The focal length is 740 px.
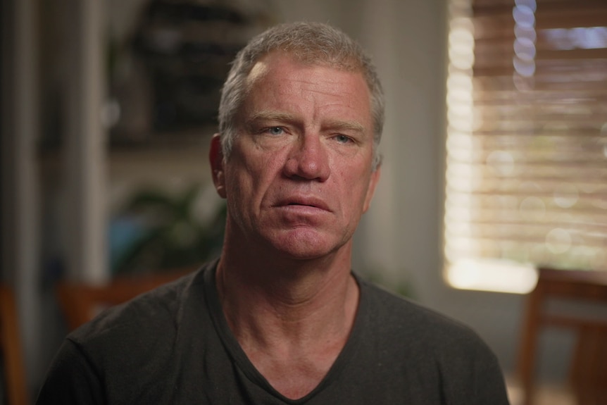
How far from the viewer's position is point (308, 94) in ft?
3.37

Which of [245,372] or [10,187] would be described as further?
[10,187]

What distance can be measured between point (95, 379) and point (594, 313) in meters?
1.31

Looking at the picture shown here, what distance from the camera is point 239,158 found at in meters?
1.06

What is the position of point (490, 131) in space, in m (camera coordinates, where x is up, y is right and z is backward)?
(0.29, 0.75, -2.95)

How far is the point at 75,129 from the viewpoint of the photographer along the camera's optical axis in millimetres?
2389

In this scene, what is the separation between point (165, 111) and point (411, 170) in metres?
1.09

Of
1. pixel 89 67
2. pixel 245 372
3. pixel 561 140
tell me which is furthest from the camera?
pixel 561 140

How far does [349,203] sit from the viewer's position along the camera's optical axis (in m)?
1.06

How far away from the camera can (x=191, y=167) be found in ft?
10.4

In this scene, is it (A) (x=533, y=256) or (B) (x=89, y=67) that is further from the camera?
(A) (x=533, y=256)

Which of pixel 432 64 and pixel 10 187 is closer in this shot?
pixel 10 187

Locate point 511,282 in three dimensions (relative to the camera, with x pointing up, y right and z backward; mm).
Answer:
(-322, 842, -2975)

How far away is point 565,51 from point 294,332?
2.06 metres

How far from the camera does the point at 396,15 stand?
3.24m

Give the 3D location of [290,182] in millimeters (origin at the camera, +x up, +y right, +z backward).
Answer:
(27, -18, -1008)

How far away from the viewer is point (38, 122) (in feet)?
8.63

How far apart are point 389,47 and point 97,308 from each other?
6.39 feet

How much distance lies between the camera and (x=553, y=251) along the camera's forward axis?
286cm

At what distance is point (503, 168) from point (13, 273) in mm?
1902

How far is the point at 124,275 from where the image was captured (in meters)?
2.87

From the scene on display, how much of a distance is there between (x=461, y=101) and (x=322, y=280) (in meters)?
2.11

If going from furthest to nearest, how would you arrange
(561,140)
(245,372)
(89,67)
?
(561,140), (89,67), (245,372)
